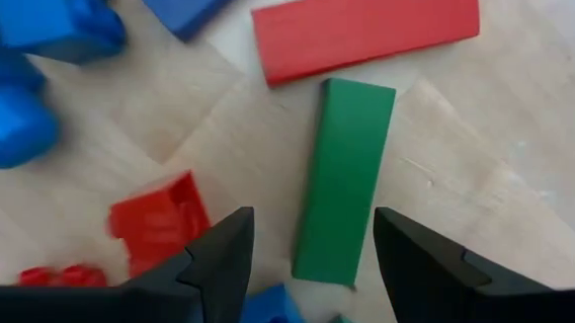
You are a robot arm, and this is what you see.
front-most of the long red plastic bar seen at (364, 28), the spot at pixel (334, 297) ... The long red plastic bar seen at (364, 28)
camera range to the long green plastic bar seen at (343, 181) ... 0.120 m
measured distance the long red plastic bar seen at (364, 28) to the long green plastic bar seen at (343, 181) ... 0.053 m
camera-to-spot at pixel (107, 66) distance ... 0.121 m
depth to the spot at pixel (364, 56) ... 0.111 m
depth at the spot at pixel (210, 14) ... 0.114 m
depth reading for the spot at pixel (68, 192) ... 0.129 m
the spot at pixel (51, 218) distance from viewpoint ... 0.130 m
